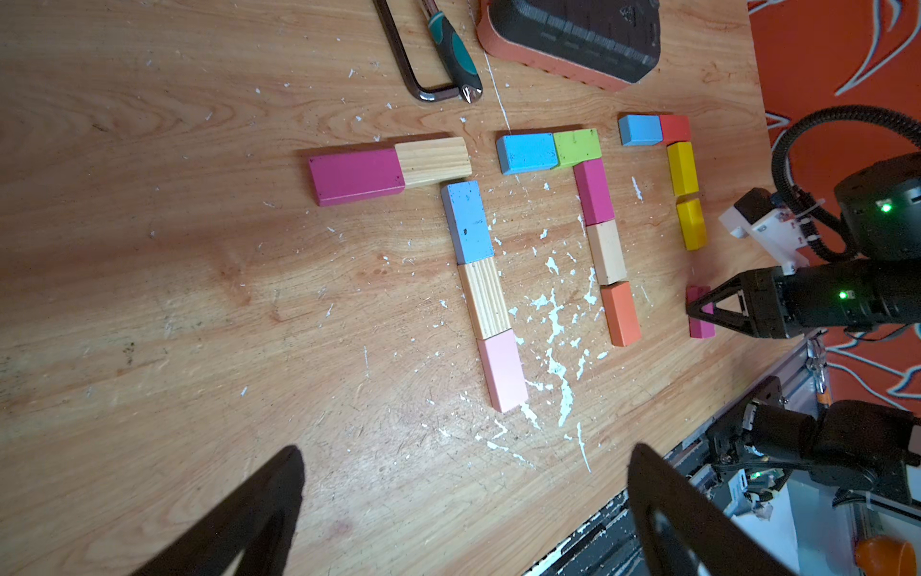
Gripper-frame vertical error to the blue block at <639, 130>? You'd move 6 centimetres up.
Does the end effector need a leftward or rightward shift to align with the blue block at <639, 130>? Right, no doubt.
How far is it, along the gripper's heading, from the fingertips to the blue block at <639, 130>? Estimated 34 centimetres.
